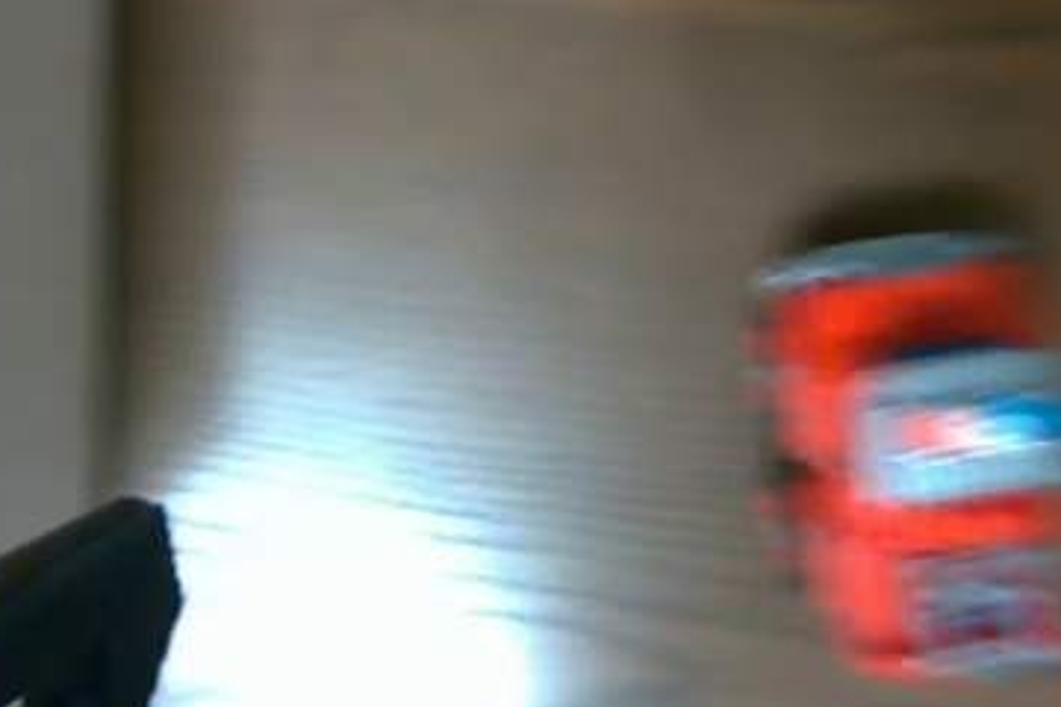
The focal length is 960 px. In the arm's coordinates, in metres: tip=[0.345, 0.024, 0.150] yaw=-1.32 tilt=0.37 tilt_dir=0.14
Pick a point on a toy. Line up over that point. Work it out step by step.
Toy: at (929, 452)
Spot straight below the gripper: (587, 329)
Gap right in the image ≈ 0.070 m
Gap up in the image ≈ -0.015 m
Image right, in the arm's axes = (cos(yaw), sin(yaw)) = (cos(-1.32), sin(-1.32)) = (0.248, -0.969)
Image up, in the arm's axes = (-sin(yaw), cos(yaw)) = (0.969, 0.248)
Move = gap right · image right + gap up · image up = 0.070 · (0.248, -0.969) + (-0.015) · (0.969, 0.248) = (0.003, -0.072) m
New position = tip + move = (0.345, 0.024) + (0.003, -0.072) = (0.348, -0.048) m
Distance to move = √(0.003² + (-0.072)²) = 0.072 m
Lined up before the move (within 0.02 m)? 0.072 ≥ 0.02, so no
